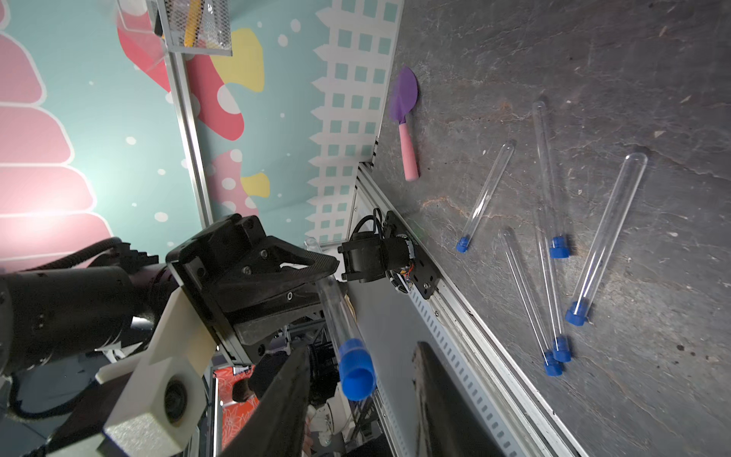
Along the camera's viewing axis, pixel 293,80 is 22.7 inches out.
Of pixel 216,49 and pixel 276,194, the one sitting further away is pixel 276,194.
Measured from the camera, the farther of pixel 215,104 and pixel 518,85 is pixel 215,104.
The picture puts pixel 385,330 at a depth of 27.4 inches.
